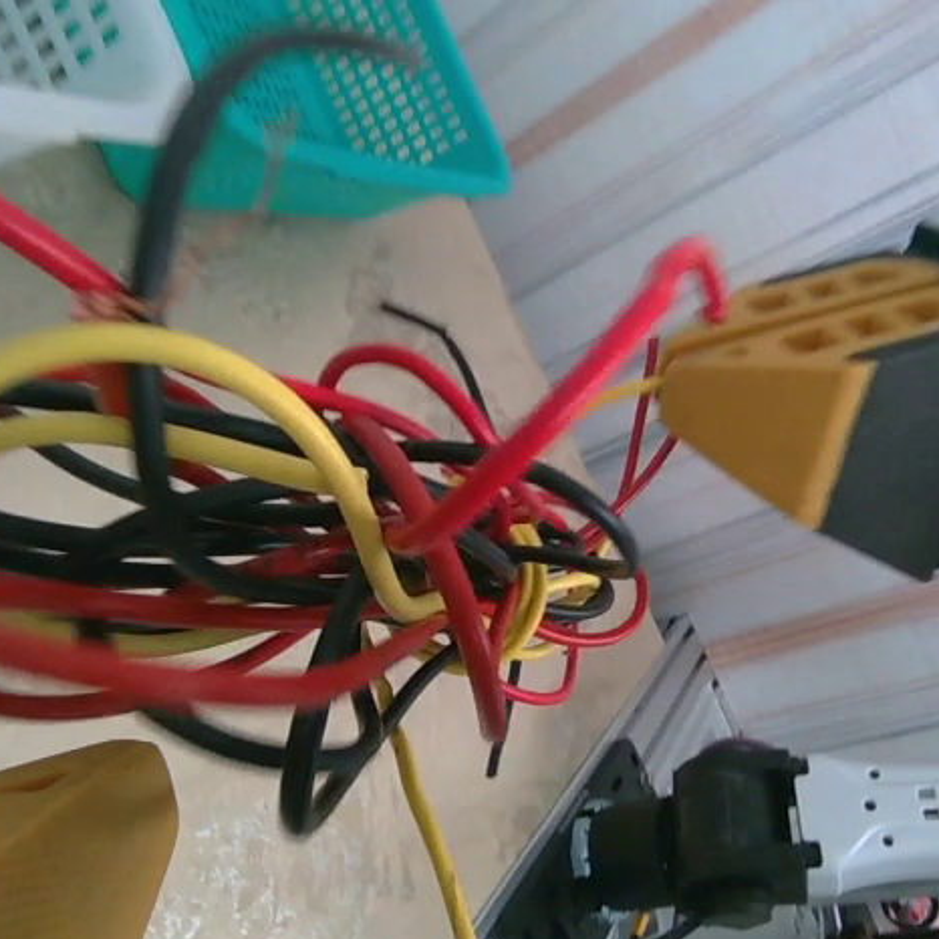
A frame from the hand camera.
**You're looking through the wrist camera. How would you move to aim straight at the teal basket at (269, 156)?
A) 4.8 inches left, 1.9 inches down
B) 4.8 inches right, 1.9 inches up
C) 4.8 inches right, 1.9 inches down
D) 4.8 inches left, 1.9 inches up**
D

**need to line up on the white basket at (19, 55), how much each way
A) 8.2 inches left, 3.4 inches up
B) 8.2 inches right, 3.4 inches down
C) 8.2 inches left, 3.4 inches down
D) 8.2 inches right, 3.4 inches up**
A

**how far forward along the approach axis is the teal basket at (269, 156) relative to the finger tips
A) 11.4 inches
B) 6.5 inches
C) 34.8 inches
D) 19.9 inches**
A

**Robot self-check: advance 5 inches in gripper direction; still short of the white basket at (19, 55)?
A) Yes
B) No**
A

